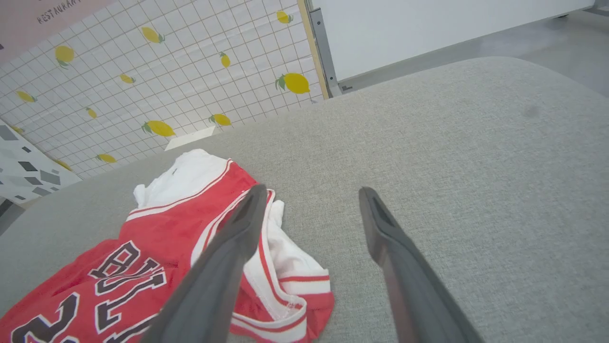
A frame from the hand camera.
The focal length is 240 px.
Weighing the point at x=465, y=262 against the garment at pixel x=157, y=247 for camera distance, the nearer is the point at x=465, y=262.
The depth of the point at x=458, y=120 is 10.9 inches.
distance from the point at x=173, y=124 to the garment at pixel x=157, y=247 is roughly 33.8 inches
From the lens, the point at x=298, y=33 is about 29.6 inches away.
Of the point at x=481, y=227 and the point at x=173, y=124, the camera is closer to the point at x=481, y=227.
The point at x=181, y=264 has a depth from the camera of 8.1 inches.
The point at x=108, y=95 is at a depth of 33.2 inches.
